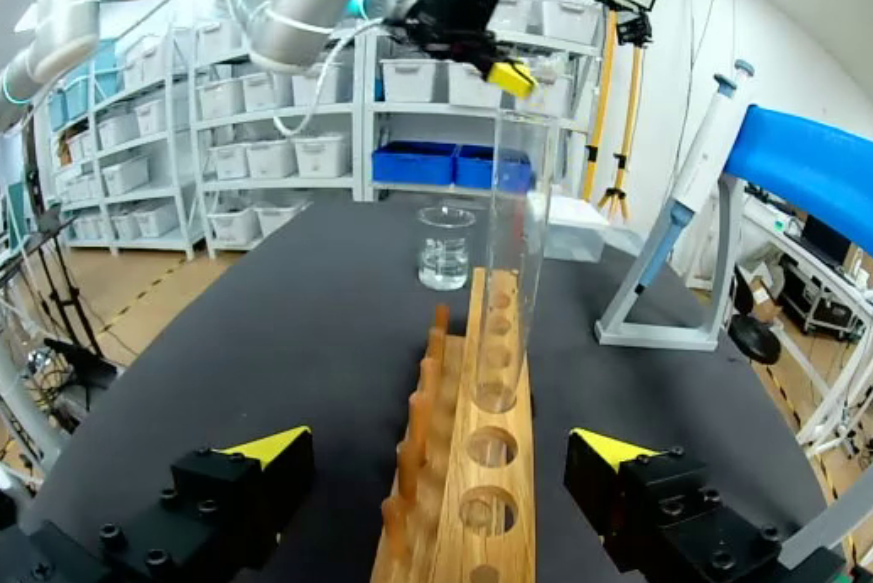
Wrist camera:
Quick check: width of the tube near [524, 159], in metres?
0.018m.
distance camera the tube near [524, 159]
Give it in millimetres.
103mm.
